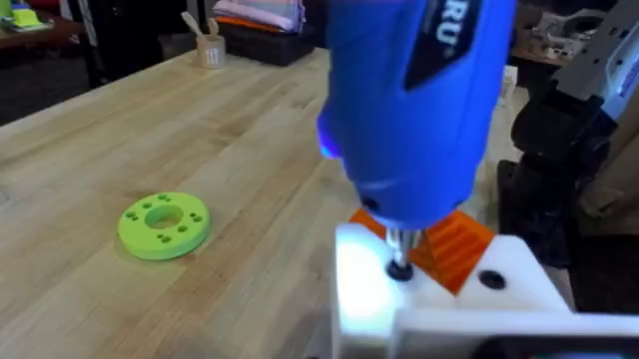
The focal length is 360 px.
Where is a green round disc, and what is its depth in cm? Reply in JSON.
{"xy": [165, 222], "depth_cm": 39.5}
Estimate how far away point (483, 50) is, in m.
0.10
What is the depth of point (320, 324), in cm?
31.6
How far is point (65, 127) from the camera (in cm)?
55.0
